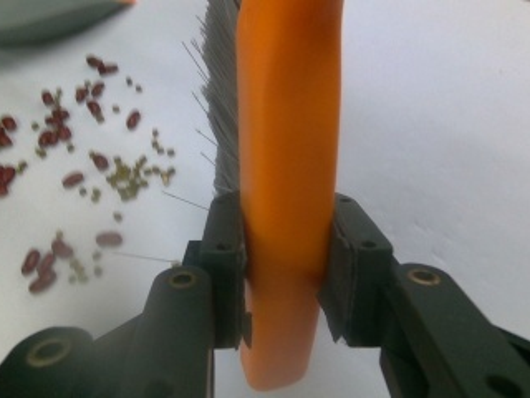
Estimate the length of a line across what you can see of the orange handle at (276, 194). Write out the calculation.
Real size ≈ 2.1 cm
Endpoints: (242, 194), (333, 194)
Size in pixels = 333 - 242 = 91 px
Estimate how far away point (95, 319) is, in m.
0.198
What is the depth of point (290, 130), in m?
0.073
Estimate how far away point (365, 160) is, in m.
0.226
